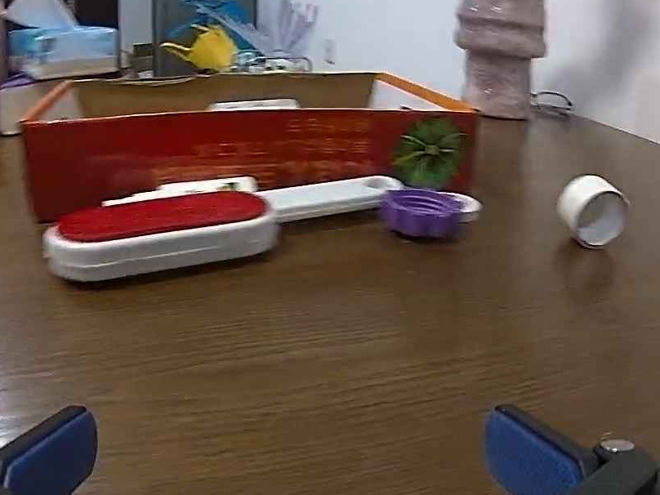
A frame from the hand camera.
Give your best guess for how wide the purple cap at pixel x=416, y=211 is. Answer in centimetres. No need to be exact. 5 cm
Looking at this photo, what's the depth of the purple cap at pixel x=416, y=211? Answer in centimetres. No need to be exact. 37 cm
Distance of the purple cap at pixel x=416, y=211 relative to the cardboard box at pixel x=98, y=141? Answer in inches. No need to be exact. 8 in
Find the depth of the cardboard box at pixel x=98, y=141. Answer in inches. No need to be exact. 15 in
